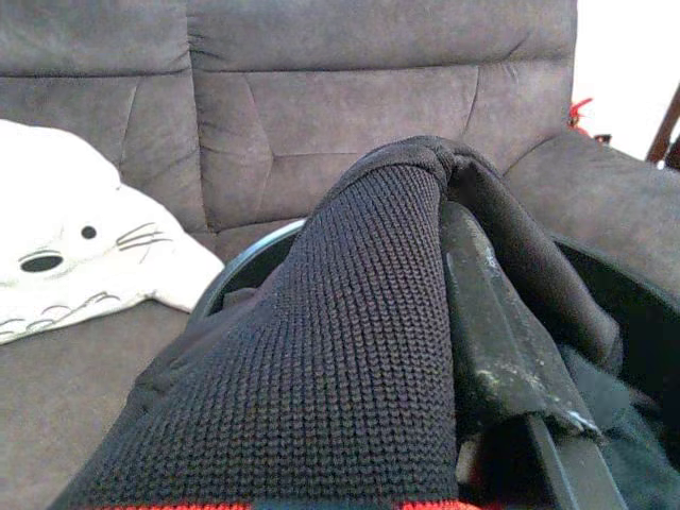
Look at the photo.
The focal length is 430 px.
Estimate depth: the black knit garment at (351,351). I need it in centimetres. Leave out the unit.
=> 5.6
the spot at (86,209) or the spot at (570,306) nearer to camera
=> spot at (570,306)
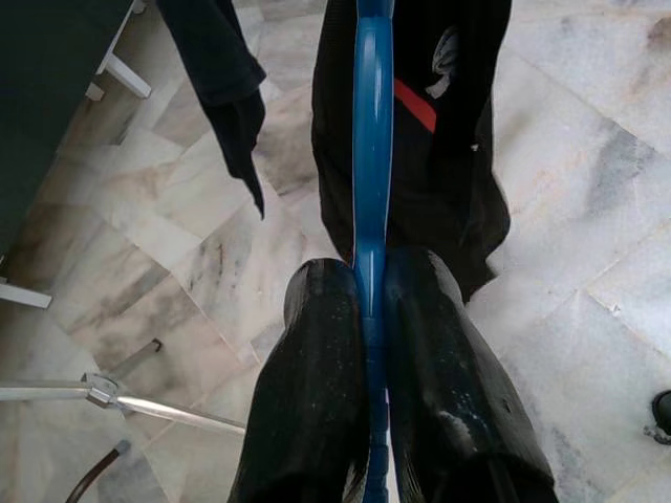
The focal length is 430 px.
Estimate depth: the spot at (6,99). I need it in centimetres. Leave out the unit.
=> 98.3
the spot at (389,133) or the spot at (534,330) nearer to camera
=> spot at (389,133)
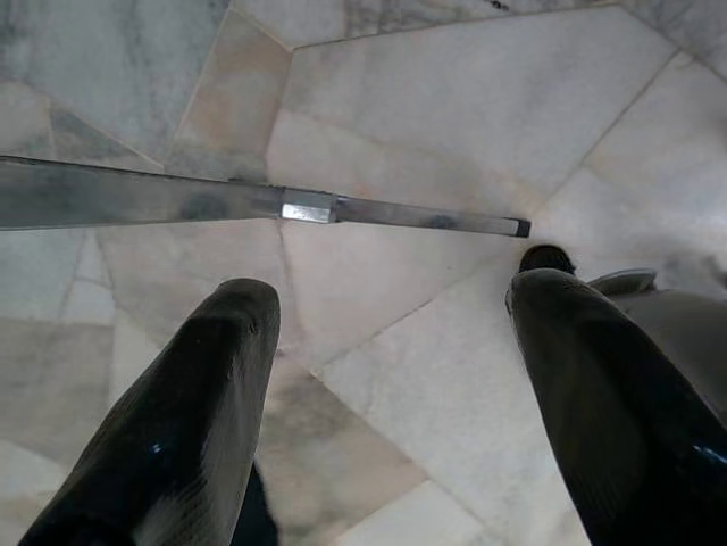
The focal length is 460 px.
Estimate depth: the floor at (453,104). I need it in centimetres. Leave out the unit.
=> 60.5
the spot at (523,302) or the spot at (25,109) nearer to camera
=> spot at (523,302)
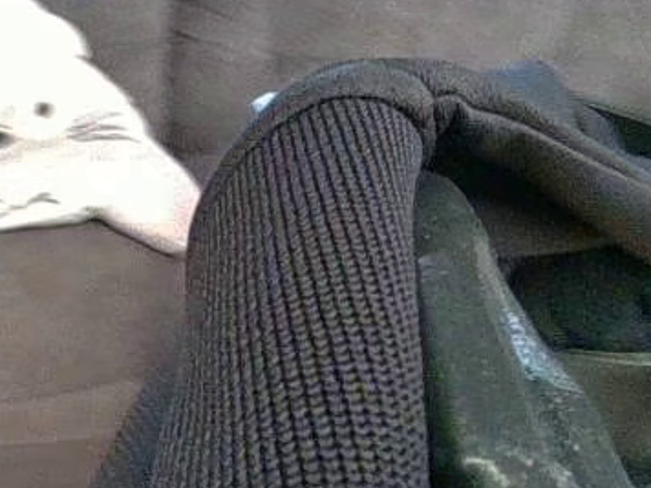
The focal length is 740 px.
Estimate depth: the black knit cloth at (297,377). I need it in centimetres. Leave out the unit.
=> 5.8
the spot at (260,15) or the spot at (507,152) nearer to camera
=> spot at (507,152)
